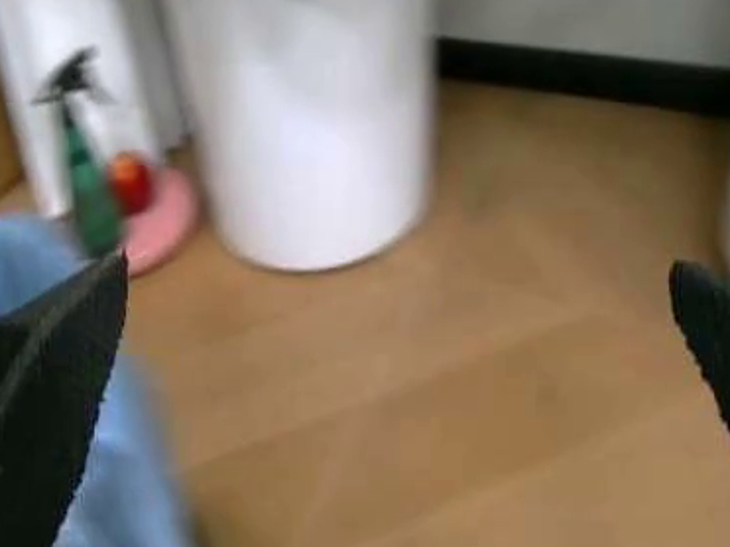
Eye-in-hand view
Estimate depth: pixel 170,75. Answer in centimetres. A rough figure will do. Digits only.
108
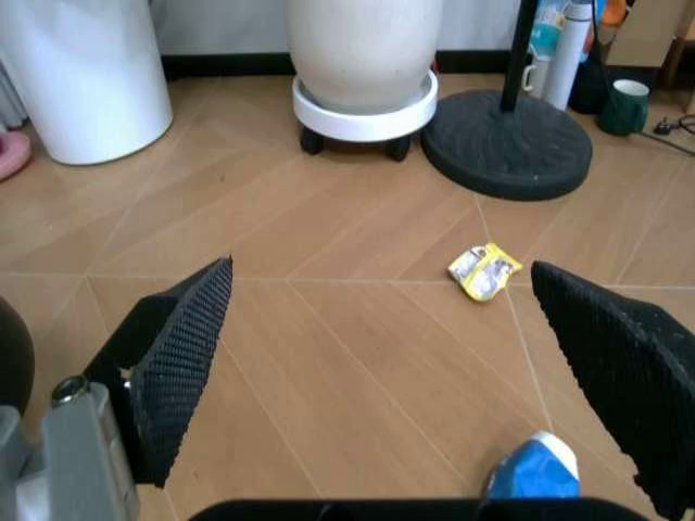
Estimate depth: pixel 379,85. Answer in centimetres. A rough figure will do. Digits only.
78
